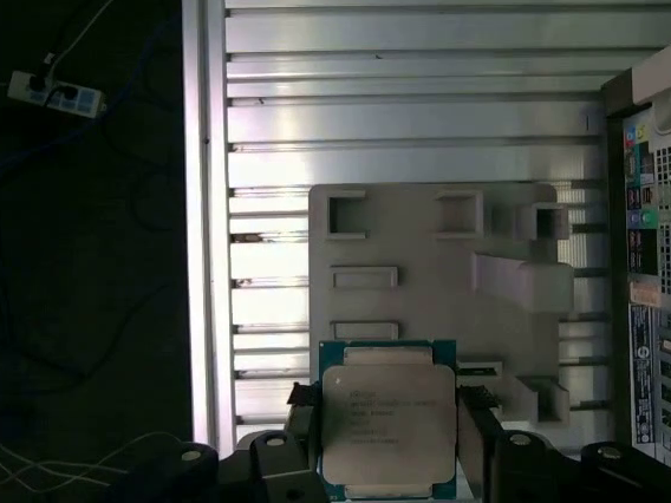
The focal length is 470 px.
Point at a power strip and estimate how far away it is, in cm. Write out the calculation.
Location: (86, 104)
Edges: (9, 83), (104, 107)
Apparent size = sqrt((104 - 9)^2 + (107 - 83)^2) = 98 px
Physical size: about 24.3 cm
Depth = focal length * physical size / apparent size = 470 * 24.3 / 98 = 116.5 cm
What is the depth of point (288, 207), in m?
0.409
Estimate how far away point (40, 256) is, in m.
1.197
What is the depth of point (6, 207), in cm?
118.9
